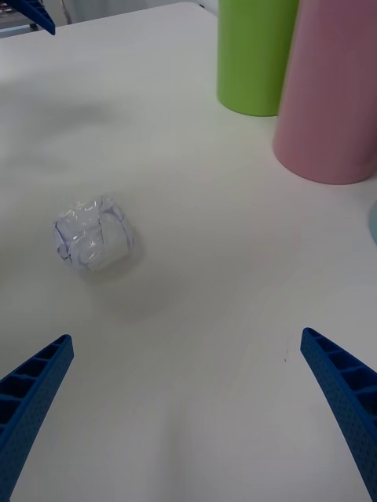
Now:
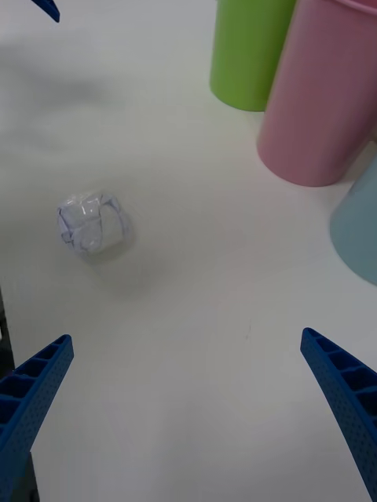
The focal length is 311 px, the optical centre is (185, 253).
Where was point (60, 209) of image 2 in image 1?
[56, 221]
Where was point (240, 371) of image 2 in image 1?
[280, 405]
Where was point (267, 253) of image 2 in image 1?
[298, 260]
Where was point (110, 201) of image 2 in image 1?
[111, 208]
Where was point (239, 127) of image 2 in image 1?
[252, 132]
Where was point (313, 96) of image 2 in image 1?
[334, 75]
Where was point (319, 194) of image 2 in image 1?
[350, 192]
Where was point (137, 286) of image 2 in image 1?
[146, 306]
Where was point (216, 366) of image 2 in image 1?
[248, 400]
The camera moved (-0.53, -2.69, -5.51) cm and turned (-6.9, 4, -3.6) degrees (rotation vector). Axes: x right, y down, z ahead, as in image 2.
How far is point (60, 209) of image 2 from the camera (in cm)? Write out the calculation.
In image 1: (56, 221)
Lens distortion: small
Corrected for the turn = (56, 221) rotated by (6.9, -4, 3.6) degrees = (30, 172)
Parallax in y = 172 - 209 = -37 px
Pixels from centre = 172 - 253 = -81 px
Depth = (focal length * move down - pixels from centre * move ahead) / parallax = (311 * (-2.69) - (-81) * (-5.51)) / (-37) = (-836.59 - 446.31) / (-37) = -1282.9 / (-37) = 34.7 cm
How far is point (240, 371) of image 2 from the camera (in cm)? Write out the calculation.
In image 1: (280, 405)
Lens distortion: small
Corrected for the turn = (280, 405) rotated by (6.9, -4, 3.6) degrees = (245, 363)
Parallax in y = 363 - 371 = -8 px, too small to triangulate
Depth: about 32.5 cm
